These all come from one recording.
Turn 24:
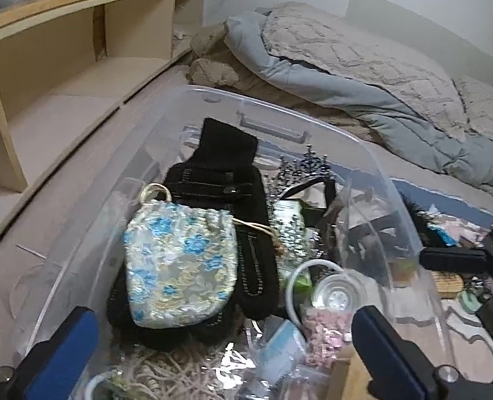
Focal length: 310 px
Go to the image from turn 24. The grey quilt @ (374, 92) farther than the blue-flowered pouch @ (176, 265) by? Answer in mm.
535 mm
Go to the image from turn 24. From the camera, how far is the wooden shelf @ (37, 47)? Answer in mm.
574 mm
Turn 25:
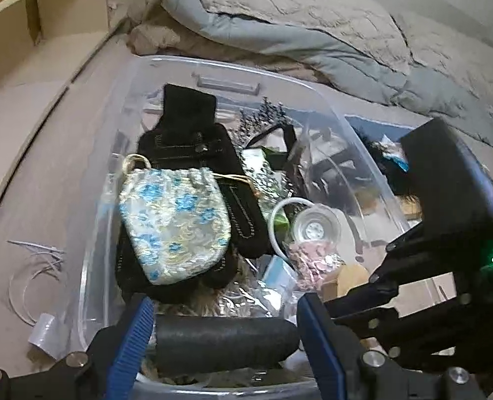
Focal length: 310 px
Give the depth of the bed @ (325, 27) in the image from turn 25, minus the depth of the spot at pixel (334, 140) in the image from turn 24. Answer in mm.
386 mm
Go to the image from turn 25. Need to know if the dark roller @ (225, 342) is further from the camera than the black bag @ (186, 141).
nope
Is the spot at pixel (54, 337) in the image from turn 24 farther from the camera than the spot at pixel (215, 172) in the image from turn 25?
nope
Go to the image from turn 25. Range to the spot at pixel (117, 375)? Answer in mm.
74 mm
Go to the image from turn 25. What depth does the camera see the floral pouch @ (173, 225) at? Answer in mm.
243 mm
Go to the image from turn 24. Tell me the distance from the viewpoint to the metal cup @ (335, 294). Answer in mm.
287 mm
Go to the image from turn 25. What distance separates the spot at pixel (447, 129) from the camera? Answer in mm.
125 mm
